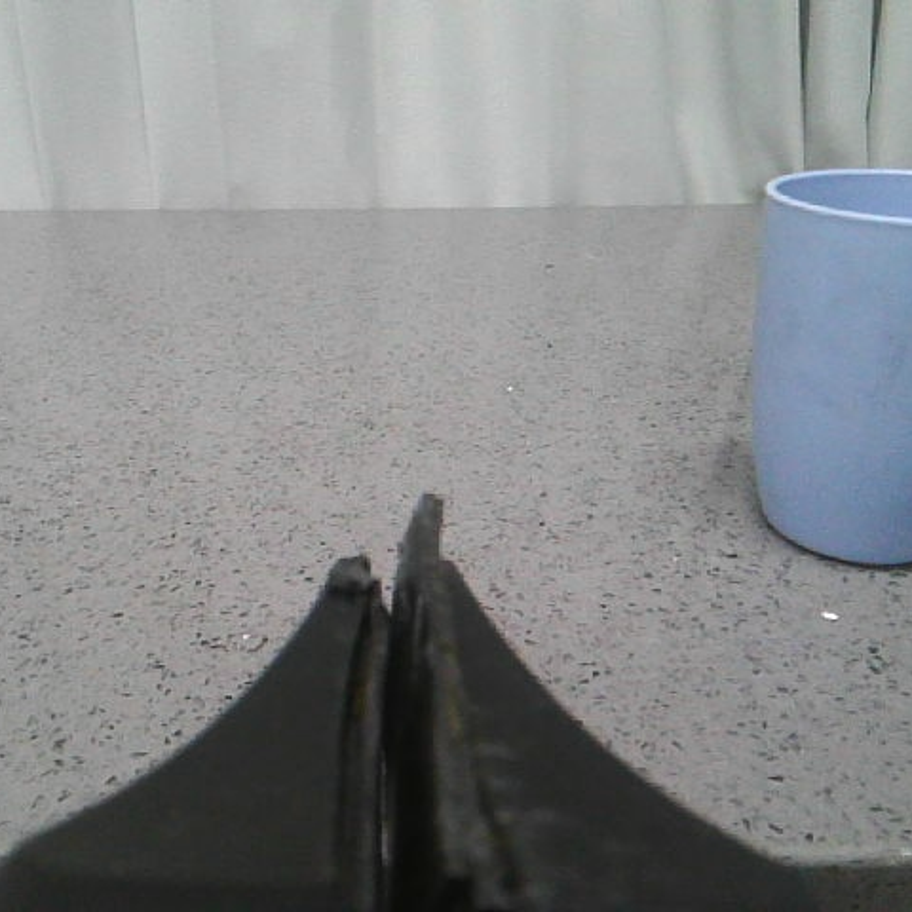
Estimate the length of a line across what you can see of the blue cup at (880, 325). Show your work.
Real size: about 12.1 cm
Endpoints: (880, 170), (880, 565)
Size in pixels = 565 - 170 = 395 px
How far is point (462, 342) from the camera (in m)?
0.467
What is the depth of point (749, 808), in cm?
19.8
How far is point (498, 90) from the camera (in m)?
0.734
